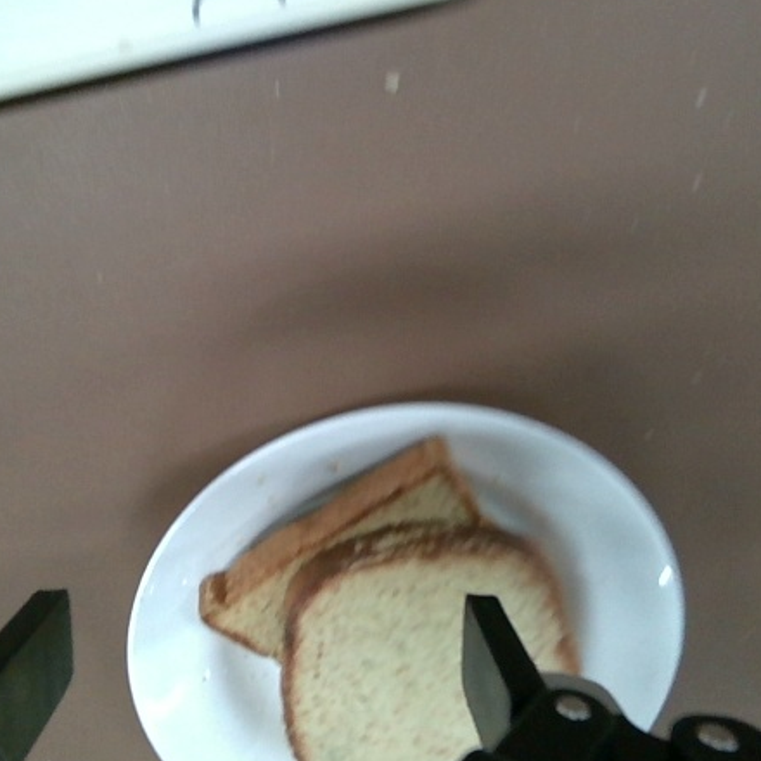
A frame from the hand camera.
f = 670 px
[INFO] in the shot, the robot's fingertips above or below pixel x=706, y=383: below
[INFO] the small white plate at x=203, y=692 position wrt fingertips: left by 35mm, down by 86mm, forward by 101mm
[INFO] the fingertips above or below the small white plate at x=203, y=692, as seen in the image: above
